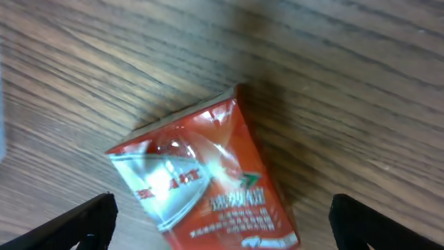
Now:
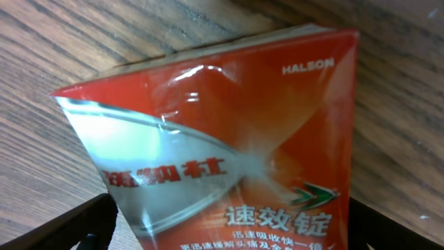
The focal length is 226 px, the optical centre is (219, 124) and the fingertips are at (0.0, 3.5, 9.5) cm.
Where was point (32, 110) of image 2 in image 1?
[79, 154]
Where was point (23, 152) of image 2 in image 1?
[68, 184]
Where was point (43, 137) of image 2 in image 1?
[84, 172]
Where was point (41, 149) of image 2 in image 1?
[82, 181]
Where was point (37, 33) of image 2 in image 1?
[89, 108]
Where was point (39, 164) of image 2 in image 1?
[78, 193]
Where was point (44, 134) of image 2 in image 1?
[85, 169]
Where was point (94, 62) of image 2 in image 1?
[124, 121]
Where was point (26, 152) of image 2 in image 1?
[70, 184]
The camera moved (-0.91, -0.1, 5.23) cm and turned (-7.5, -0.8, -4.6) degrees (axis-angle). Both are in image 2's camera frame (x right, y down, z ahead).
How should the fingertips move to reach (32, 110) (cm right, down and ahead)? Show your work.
Match in image 1: (79, 154)
Lens distortion: small
Corrected for the turn = (79, 154) rotated by (7.5, 0.8, 4.6) degrees = (83, 113)
Shift in x = 83 - 32 = 51 px
Pixels from centre = 83 - 219 = -136 px
Depth = (focal length × move right - pixels from centre × move ahead) / shift = (226 × (-0.91) - (-136) × 5.23) / 51 = (-205.66 - (-711.28)) / 51 = 505.62 / 51 = 9.9 cm
Right of the camera = (x - centre x) × depth / focal length = (32 - 219) × 9.9 / 226 = -8.2 cm
Down from the camera = (y - centre y) × depth / focal length = (110 - 124) × 9.9 / 226 = -0.6 cm
Offset = (right, down, depth) - fingertips = (-8.2, -0.6, 9.9) - (0.0, 3.5, 9.5) = (-8.2, -4.1, 0.4) cm
Would closing now pinch that exact spot? no
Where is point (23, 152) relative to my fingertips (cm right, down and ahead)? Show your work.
Match in image 1: (68, 184)
Lens distortion: small
Corrected for the turn = (68, 184) rotated by (7.5, 0.8, 4.6) degrees = (73, 141)
Shift in x = 73 - 23 = 50 px
Pixels from centre = 73 - 219 = -146 px
Depth = (focal length × move right - pixels from centre × move ahead) / shift = (226 × (-0.91) - (-146) × 5.23) / 50 = (-205.66 - (-763.58)) / 50 = 557.92 / 50 = 11.2 cm
Right of the camera ≈ -9.9 cm
Down from the camera ≈ 1.4 cm
Offset = (right, down, depth) - fingertips = (-9.9, 1.4, 11.2) - (0.0, 3.5, 9.5) = (-9.9, -2.1, 1.7) cm
Would closing now pinch that exact spot? no
